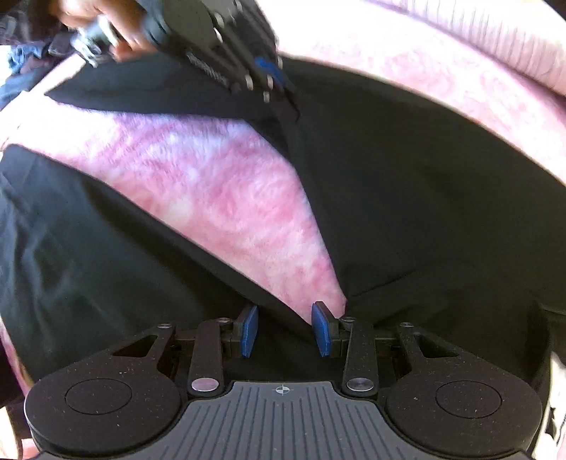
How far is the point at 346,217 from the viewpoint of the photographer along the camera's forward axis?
157mm

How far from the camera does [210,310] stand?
148 millimetres

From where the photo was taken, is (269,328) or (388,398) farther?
(269,328)

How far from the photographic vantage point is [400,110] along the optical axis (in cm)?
17.5

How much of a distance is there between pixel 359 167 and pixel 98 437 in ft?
0.600

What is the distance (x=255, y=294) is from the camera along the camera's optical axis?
0.480 feet

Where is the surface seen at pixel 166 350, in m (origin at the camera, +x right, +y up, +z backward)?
(-0.032, -0.032, -0.072)

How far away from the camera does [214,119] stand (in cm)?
22.7

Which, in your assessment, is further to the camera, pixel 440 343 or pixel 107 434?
pixel 440 343

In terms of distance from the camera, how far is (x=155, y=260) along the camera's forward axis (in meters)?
0.158

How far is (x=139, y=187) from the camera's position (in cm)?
22.2

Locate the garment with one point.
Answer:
[424,195]

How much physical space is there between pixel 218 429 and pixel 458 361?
6.4 cm

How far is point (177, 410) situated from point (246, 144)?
209 millimetres

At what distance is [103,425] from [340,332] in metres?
0.087

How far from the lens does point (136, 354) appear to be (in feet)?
0.238

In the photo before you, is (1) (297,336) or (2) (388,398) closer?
(2) (388,398)

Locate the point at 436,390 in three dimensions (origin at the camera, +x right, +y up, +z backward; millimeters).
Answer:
(39, -34, -47)
